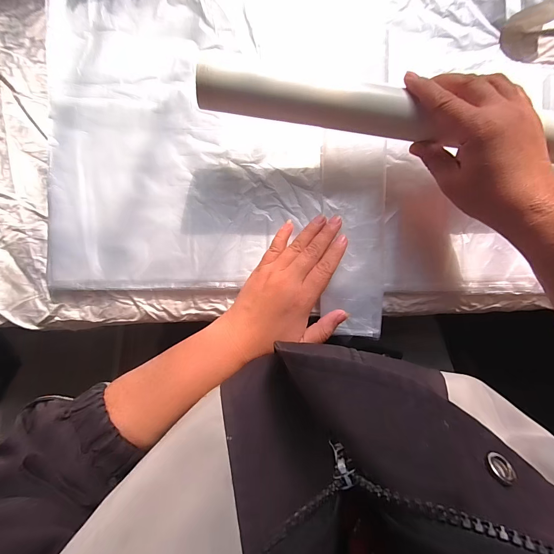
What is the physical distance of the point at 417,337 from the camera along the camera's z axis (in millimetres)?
417

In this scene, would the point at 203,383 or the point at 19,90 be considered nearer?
the point at 203,383

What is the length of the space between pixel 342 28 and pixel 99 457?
435 millimetres

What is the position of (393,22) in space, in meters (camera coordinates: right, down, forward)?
(0.116, -0.254, 0.290)

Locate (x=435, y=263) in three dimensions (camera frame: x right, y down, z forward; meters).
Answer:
(0.161, -0.014, 0.303)

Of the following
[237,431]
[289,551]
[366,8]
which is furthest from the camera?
[366,8]

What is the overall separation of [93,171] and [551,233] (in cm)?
39.4

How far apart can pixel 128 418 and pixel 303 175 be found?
10.32 inches

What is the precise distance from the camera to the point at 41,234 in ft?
1.015

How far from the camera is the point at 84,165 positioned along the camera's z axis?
303 millimetres

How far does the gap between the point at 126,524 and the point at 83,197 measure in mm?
280

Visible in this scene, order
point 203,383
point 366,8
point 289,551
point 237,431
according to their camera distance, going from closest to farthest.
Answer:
point 289,551, point 237,431, point 203,383, point 366,8

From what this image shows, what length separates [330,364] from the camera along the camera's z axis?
15.0 centimetres

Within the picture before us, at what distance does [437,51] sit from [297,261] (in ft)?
0.840

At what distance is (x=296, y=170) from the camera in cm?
30.0

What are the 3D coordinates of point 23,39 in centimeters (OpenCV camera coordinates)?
(-26.0, -24.4, 30.2)

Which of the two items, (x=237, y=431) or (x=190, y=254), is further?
(x=190, y=254)

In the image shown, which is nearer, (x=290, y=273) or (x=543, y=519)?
(x=543, y=519)

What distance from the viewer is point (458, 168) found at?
0.746ft

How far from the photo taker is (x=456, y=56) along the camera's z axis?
291 millimetres

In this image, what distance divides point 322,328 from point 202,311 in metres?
0.131

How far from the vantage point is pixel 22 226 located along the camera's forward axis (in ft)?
1.000

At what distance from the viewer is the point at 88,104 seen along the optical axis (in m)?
0.300
